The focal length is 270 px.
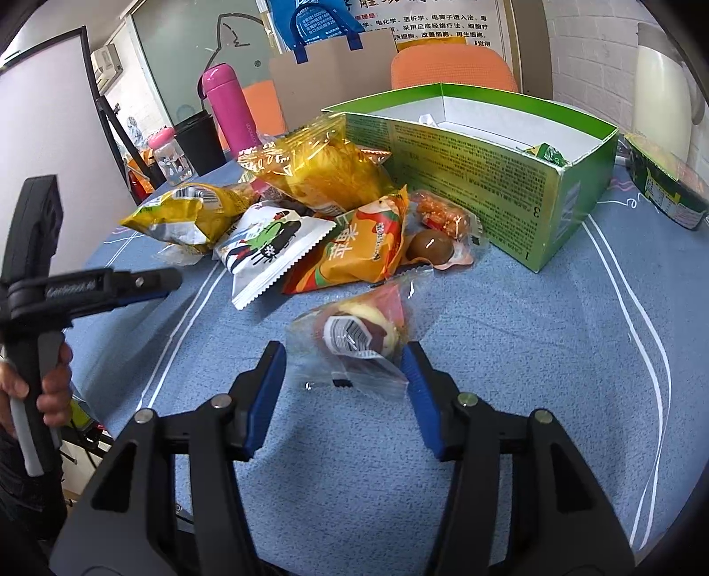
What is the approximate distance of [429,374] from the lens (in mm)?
89

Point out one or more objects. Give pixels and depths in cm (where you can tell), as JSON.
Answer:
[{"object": "white cartoon bag", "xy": [270, 244], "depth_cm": 16.5}, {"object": "dark green bowl", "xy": [665, 191]}, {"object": "open green box", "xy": [488, 177], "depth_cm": 13.5}, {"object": "small green packet", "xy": [547, 153], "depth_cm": 16.8}, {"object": "clear-wrapped pastry packet", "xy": [355, 337]}, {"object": "orange bag", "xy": [359, 253], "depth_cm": 15.4}]

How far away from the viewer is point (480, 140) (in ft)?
0.405

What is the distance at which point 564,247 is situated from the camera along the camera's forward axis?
14.2cm

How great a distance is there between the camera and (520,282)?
136 millimetres

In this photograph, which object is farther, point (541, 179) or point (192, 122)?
point (192, 122)

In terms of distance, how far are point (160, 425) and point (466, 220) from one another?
184 millimetres

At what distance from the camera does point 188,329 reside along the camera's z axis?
0.180 meters

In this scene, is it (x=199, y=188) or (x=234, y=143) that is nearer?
(x=199, y=188)

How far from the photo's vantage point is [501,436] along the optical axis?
0.199 feet

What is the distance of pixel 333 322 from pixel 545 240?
12.2 cm

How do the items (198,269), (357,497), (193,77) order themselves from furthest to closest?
1. (193,77)
2. (198,269)
3. (357,497)

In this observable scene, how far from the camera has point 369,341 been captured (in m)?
0.104

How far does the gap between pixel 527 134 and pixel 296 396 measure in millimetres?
370

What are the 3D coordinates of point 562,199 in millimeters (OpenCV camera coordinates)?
(115, -41, 102)

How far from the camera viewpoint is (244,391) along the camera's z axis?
3.20 inches

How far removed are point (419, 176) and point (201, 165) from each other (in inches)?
17.32

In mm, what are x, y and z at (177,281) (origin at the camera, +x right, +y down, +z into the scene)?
(-129, 1, 187)
